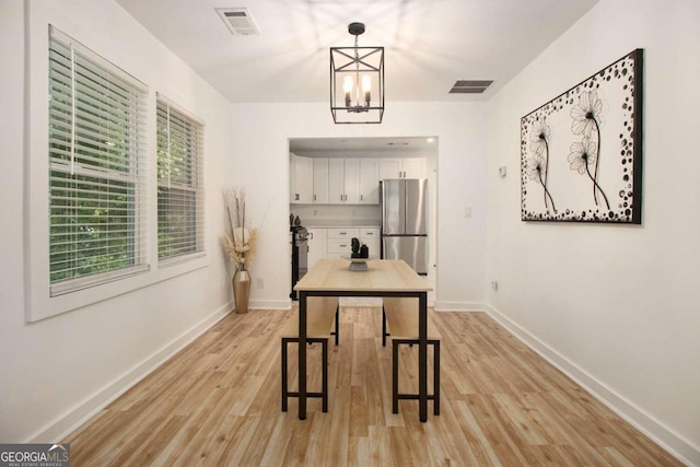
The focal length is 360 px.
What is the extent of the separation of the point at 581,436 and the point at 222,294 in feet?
11.3

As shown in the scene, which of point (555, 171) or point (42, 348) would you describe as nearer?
point (42, 348)

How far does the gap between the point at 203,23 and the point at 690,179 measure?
3.02m

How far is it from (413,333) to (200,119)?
9.40 feet

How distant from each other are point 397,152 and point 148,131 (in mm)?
5059

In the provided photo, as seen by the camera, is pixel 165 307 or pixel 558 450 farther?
pixel 165 307

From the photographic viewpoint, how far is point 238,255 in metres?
4.06

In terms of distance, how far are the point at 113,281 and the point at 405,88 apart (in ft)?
10.5

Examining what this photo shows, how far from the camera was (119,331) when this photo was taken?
2297mm

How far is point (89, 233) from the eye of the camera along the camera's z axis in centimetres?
206

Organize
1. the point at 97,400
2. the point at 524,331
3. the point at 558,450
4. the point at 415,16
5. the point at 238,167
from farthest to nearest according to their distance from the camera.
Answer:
the point at 238,167
the point at 524,331
the point at 415,16
the point at 97,400
the point at 558,450

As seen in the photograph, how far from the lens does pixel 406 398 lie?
2.01m

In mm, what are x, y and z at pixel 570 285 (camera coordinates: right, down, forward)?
(1587, 378, 2574)

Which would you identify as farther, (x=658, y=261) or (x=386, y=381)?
(x=386, y=381)

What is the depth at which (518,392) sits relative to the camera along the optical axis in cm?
229

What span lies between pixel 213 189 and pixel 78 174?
1.84 metres

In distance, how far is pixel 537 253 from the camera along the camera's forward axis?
10.1 ft

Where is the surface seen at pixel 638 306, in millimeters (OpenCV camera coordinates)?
(1574, 400, 1953)

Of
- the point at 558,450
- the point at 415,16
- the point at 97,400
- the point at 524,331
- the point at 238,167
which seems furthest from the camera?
the point at 238,167

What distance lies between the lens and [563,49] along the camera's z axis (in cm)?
267

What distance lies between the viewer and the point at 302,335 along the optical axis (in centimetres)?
198

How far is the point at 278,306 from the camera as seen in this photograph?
14.4 ft

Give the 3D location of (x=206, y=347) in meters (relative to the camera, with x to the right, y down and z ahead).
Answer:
(-1.25, 0.99, 3.10)
